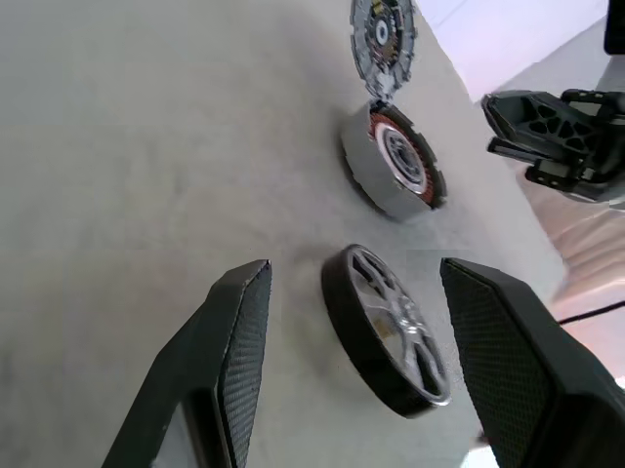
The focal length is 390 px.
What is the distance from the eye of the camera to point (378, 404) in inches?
7.31

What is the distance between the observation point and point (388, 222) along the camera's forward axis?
273 mm

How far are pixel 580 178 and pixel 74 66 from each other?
0.257 meters

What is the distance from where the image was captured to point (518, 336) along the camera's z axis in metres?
0.066

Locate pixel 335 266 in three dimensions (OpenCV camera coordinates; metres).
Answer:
(0.011, 0.015, 0.190)

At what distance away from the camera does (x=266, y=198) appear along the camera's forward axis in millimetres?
192

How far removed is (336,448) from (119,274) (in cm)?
10.8

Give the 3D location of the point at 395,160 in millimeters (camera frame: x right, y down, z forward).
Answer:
(55, -52, 262)

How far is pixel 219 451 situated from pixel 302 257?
0.427 feet

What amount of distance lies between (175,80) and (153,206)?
7.3 cm

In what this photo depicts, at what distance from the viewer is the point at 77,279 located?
11.8 cm

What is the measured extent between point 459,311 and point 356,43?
0.209m

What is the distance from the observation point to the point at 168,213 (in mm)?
152

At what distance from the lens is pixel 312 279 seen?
18.9 cm

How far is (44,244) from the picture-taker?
116 mm

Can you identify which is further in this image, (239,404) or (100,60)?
(100,60)

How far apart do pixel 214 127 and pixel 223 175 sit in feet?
0.093

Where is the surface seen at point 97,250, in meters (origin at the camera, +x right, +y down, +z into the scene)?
(-0.071, 0.004, 0.127)

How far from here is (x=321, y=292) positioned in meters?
0.189

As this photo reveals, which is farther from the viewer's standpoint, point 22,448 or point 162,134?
point 162,134

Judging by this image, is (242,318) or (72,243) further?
(72,243)

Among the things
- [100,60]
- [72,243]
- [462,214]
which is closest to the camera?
[72,243]

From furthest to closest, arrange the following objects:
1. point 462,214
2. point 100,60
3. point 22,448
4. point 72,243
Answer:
point 462,214, point 100,60, point 72,243, point 22,448
